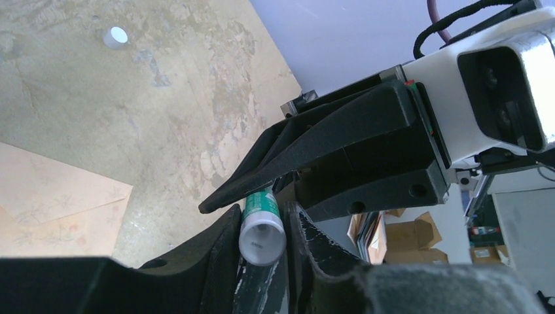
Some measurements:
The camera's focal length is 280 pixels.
**Sideways distance, fingertips to the small white cap near (116, 35) in centimetres? Tell me briefly.**
Something like 19.0 centimeters to the left.

**Would the hand remain short of the small white cap near (116, 35) following a 50 centimeters forward move along its axis?**
no

**closer to the fingers: the glue stick or the green-and-white label
Tell me briefly.**
I'd say the green-and-white label.

